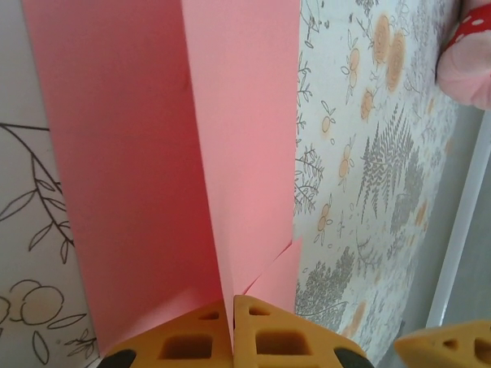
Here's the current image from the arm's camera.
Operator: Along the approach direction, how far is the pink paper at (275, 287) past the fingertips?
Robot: 0.054 m
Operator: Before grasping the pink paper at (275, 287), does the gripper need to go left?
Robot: no
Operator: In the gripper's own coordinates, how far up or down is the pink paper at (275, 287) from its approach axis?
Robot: down 0.037 m
